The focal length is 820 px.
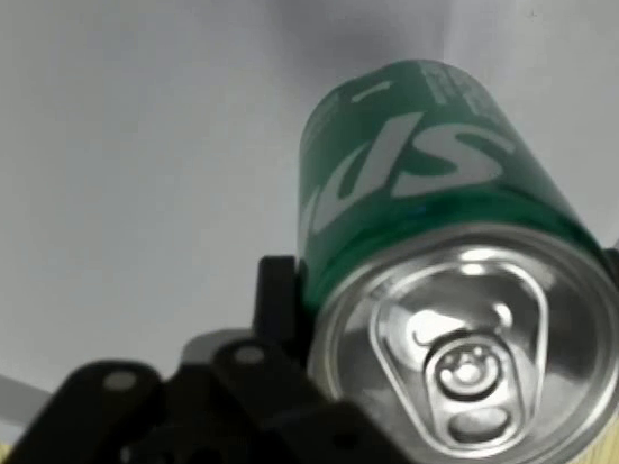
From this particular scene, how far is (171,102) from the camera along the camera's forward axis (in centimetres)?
27.9

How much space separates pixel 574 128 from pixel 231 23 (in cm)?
12.4

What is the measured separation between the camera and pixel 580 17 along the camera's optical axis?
269 millimetres

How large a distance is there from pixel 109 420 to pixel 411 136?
0.283 ft

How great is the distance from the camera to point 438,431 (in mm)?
143

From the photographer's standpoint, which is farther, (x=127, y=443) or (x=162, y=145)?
(x=162, y=145)

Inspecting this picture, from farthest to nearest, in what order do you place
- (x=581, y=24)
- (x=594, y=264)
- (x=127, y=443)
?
(x=581, y=24) → (x=594, y=264) → (x=127, y=443)

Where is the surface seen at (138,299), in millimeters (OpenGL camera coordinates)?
(-66, -26, -316)

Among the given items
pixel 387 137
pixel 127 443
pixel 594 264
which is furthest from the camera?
pixel 387 137

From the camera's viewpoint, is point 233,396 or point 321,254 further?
point 321,254

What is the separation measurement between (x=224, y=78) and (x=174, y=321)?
0.333 ft

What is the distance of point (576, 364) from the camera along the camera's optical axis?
5.47 inches

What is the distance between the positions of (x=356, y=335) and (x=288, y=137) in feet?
0.51

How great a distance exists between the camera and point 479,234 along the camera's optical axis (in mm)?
133

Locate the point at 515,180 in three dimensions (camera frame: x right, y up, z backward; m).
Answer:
(0.036, 0.009, -0.144)

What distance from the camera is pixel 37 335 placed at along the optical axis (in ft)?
1.06

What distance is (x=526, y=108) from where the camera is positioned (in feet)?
0.93

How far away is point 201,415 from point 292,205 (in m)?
0.19

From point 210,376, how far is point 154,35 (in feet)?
0.58

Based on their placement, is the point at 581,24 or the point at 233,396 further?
the point at 581,24

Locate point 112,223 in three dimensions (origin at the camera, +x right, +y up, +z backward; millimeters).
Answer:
(-73, 3, -300)

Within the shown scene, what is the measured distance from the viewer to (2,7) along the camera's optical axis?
0.860 feet

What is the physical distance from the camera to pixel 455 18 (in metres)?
0.27
